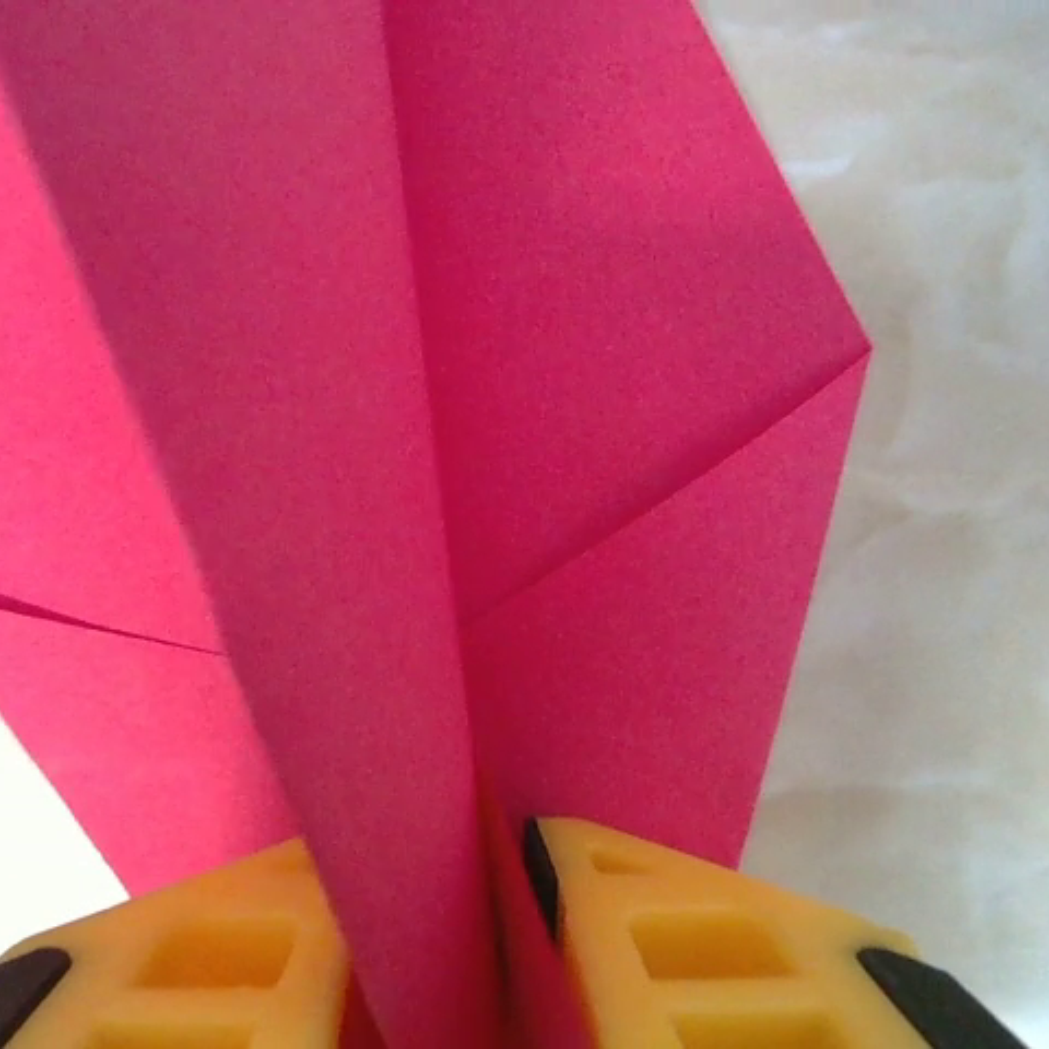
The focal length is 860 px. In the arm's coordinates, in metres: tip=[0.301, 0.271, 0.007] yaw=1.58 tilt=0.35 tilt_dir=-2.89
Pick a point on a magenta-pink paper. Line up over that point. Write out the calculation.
Magenta-pink paper: at (416, 392)
Spot straight below the gripper: (465, 858)
Error right in the picture: about -0.004 m
Error up in the picture: about 0.050 m
Picture right, in the arm's axes = (cos(yaw), sin(yaw)) = (cos(1.58), sin(1.58)) = (-0.009, 1.000)
Picture up, in the arm's axes = (-sin(yaw), cos(yaw)) = (-1.000, -0.009)
Move = error right * picture right + error up * picture up = -0.004 * (-0.009, 1.000) + 0.050 * (-1.000, -0.009) = (-0.050, -0.004) m
New position = tip + move = (0.301, 0.271) + (-0.050, -0.004) = (0.251, 0.267) m
Length of the move = sqrt((-0.050)^2 + (-0.004)^2) = 0.050 m
Lined up before moving (within 0.02 m)? 0.050 >= 0.02, so no
